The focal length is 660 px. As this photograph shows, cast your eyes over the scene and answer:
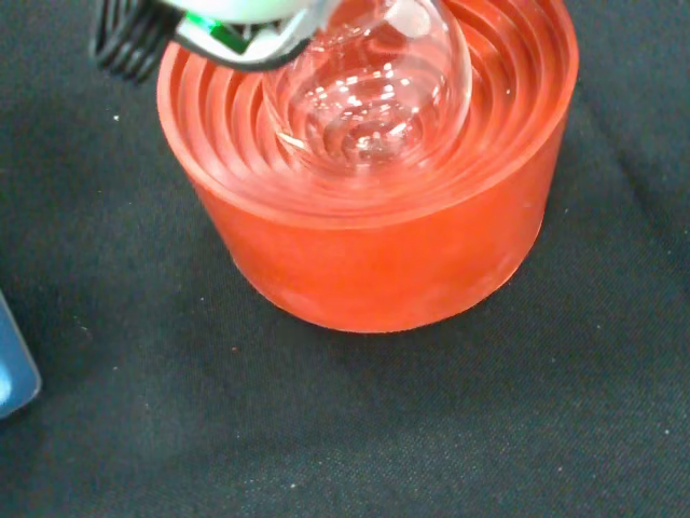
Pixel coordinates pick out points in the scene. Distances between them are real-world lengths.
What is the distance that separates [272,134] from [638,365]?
0.105 meters

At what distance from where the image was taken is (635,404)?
15.7cm

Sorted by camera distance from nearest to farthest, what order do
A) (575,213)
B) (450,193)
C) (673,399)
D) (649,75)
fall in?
(450,193)
(673,399)
(575,213)
(649,75)

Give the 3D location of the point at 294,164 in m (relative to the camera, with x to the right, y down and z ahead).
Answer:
(-0.012, -0.022, 0.154)

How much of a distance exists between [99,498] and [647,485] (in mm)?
126

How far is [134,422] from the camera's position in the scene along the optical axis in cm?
16.5

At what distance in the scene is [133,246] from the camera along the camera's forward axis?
19.0 centimetres

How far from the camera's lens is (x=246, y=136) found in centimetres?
15.5

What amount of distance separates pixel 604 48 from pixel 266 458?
16.0cm

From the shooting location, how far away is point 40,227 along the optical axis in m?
0.196

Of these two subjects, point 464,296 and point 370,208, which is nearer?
point 370,208

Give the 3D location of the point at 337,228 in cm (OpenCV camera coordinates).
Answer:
(-0.2, -0.6, 13.0)

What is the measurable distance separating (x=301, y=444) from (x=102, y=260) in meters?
0.079

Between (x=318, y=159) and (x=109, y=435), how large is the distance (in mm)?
86

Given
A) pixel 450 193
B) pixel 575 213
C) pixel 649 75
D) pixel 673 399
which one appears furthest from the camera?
pixel 649 75

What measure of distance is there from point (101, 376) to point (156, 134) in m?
0.079

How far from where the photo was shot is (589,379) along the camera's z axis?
0.526 feet

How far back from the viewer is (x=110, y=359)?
174mm

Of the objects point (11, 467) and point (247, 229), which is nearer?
point (247, 229)

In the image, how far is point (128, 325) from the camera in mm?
178

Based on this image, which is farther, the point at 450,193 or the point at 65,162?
the point at 65,162

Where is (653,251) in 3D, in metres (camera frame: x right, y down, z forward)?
(0.080, -0.002, 0.175)

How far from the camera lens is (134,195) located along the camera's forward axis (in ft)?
0.651
